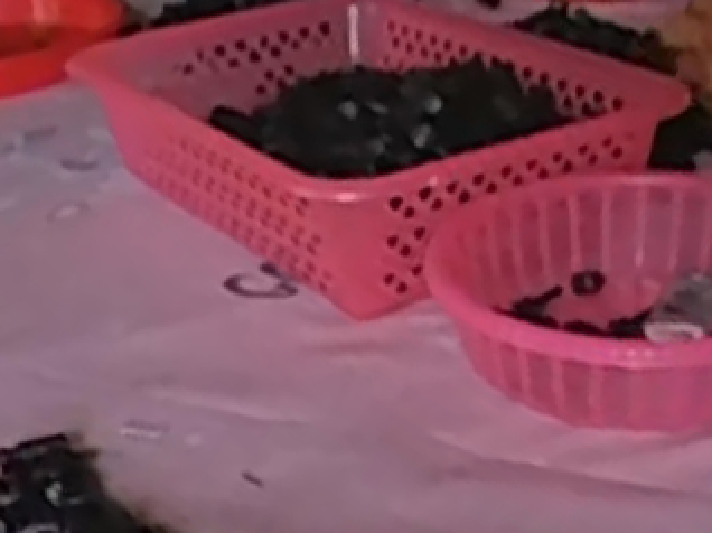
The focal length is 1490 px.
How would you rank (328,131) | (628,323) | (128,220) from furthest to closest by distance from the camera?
1. (128,220)
2. (328,131)
3. (628,323)

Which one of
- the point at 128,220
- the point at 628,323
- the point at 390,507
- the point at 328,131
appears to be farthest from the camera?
the point at 128,220

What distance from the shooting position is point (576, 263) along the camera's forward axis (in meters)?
0.684

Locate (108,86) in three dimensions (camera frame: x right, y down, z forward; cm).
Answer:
(-12.8, -9.3, 77.3)

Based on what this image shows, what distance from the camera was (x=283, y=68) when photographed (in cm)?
86.9

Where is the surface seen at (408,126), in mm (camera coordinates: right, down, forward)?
(25, -66, 708)

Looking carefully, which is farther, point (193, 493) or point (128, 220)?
point (128, 220)

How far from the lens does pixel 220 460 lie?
0.557 metres

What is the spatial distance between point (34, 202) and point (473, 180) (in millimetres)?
281

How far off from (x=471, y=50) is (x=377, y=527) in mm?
380

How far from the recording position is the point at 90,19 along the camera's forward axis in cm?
108.9

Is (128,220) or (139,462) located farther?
(128,220)

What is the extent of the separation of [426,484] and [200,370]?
0.455 feet

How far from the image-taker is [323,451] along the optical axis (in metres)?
0.553

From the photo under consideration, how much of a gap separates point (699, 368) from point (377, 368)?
0.141 m

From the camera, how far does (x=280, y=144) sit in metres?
0.692

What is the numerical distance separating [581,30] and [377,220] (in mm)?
436

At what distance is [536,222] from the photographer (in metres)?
0.667

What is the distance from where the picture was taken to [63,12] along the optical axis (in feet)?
3.589

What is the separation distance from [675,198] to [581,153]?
0.149ft

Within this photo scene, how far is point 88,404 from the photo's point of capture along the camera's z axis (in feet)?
1.953

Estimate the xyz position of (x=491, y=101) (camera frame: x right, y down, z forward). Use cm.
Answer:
(6.4, -7.8, 71.9)
